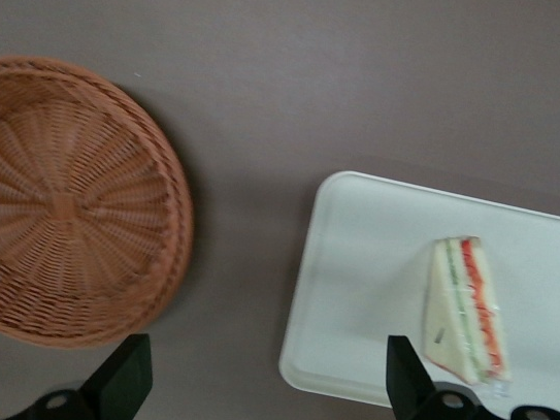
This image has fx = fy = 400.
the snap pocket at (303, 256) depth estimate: Not in frame.
